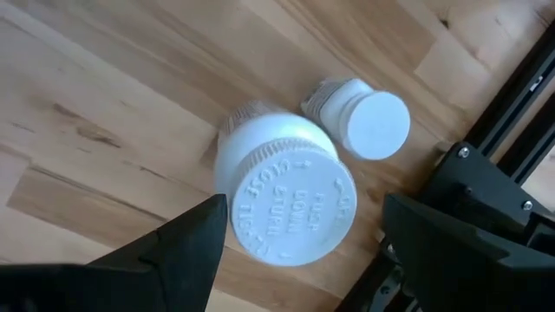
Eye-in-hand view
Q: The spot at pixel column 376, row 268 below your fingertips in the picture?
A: Yes.
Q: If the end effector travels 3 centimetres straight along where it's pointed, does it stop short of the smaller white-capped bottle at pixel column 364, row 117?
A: Yes.
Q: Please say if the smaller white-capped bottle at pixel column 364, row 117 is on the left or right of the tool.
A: Right.
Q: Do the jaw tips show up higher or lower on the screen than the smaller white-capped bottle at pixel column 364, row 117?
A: Lower.
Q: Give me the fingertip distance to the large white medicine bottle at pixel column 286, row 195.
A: 12 millimetres.
